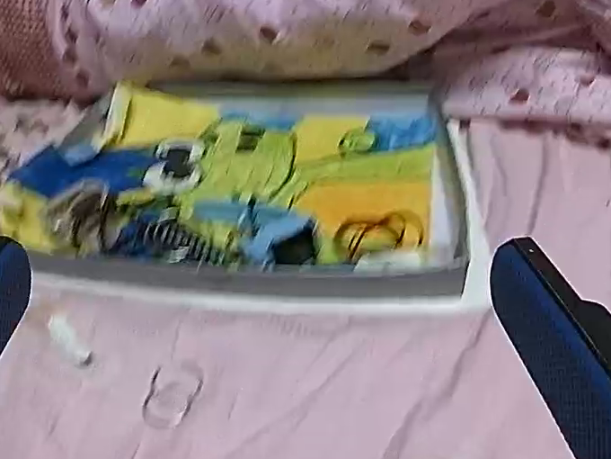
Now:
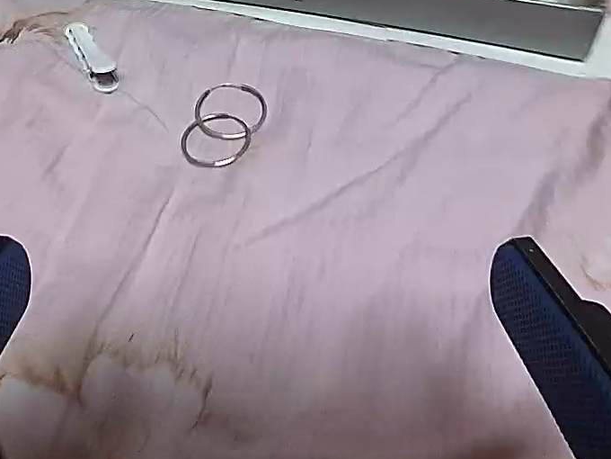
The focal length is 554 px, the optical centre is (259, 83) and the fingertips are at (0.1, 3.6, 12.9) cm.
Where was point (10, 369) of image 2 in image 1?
out of view
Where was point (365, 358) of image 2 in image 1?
out of view
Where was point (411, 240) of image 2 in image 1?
out of view
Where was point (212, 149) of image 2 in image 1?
[165, 412]
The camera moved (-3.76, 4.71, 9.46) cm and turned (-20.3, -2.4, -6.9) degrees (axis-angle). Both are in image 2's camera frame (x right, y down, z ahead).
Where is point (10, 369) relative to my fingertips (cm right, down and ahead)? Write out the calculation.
Match in image 1: out of view, so can't triangulate
Estimated depth ≈ 15.4 cm
Right of the camera ≈ -8.3 cm
Down from the camera ≈ 9.6 cm
From the fingertips = (right, down, depth) - fingertips = (-8.3, 9.6, 15.4) - (0.1, 3.6, 12.9) = (-8.4, 6.0, 2.5) cm
Between the fingers? no
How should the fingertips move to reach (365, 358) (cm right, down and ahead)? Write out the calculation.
Match in image 1: out of view, so can't triangulate
Estimated depth ≈ 15.7 cm
Right of the camera ≈ 3.3 cm
Down from the camera ≈ 8.7 cm
From the fingertips = (right, down, depth) - fingertips = (3.3, 8.7, 15.7) - (0.1, 3.6, 12.9) = (3.2, 5.1, 2.8) cm
Between the fingers? no
